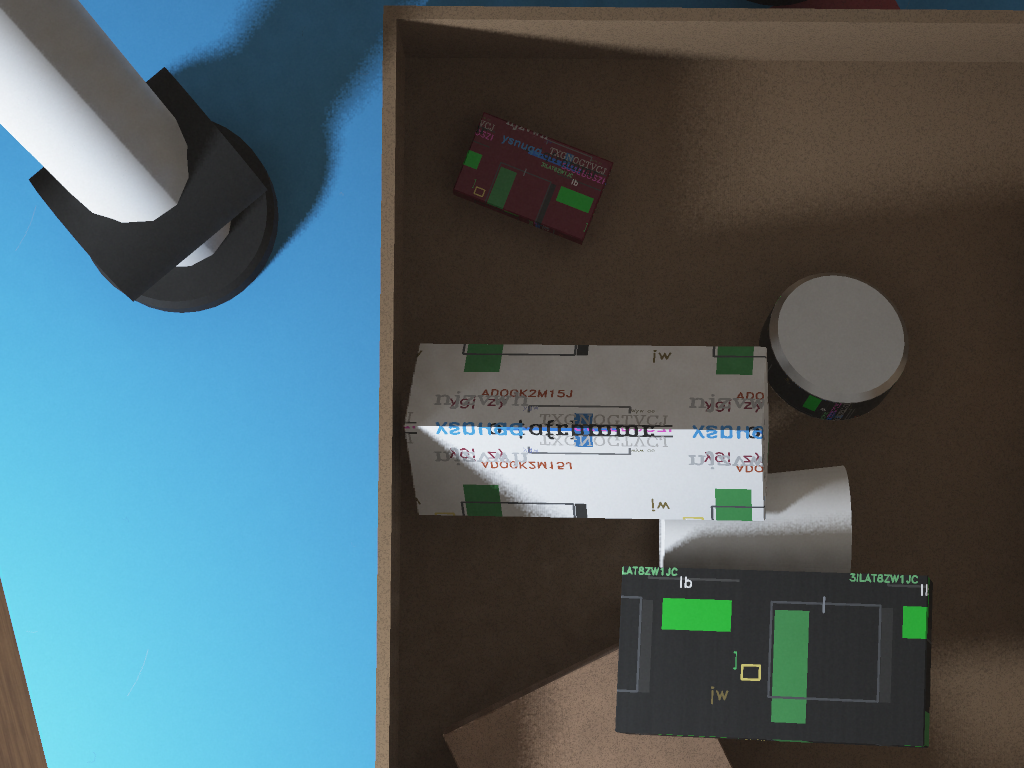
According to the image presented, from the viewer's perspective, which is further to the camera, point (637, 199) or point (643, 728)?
point (637, 199)

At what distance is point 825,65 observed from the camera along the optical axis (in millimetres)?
1568

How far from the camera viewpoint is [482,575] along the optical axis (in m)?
1.55

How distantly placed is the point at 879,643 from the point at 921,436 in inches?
7.21

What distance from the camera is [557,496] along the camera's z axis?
1475mm

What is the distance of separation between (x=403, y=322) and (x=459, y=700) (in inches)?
9.10

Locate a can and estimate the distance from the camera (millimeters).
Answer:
(834, 346), 1507 millimeters

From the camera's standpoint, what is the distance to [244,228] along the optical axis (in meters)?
1.53

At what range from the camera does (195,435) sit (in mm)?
1557

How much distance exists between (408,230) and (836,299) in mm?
263

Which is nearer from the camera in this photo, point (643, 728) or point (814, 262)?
point (643, 728)

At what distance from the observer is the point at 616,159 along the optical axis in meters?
1.56

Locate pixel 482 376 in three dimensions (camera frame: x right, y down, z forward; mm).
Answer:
(-17, -4, 1471)

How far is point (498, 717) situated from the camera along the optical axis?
4.852 ft

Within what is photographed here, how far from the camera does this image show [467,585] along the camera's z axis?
154.9cm

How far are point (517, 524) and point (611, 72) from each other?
0.925 feet

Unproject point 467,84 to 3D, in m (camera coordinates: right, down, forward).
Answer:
(-0.027, -0.183, 1.567)
